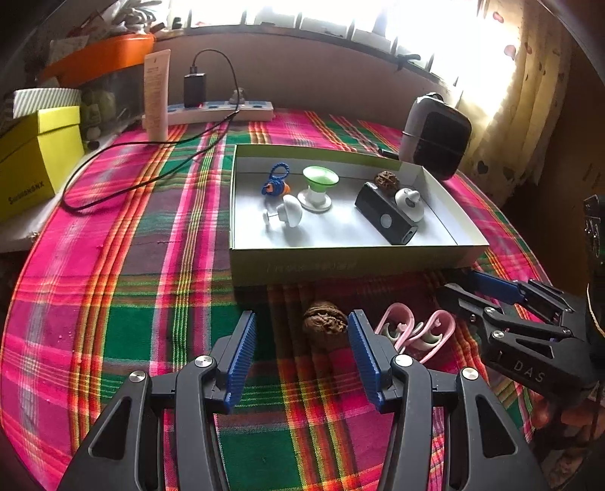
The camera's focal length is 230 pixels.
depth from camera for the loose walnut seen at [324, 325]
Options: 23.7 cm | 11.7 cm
11.7 cm
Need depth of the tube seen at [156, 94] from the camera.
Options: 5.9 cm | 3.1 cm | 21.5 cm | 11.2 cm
21.5 cm
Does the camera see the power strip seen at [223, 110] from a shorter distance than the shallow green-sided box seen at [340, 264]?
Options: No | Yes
No
